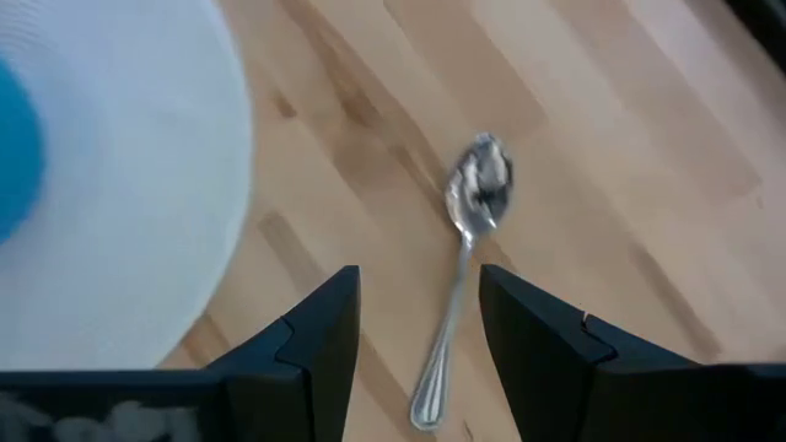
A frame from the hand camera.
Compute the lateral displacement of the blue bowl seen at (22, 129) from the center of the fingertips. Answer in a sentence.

It comes to 26 centimeters left.

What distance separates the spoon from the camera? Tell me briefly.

Depth: 25 centimeters.

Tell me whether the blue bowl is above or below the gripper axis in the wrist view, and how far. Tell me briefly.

2 centimeters up in the wrist view.

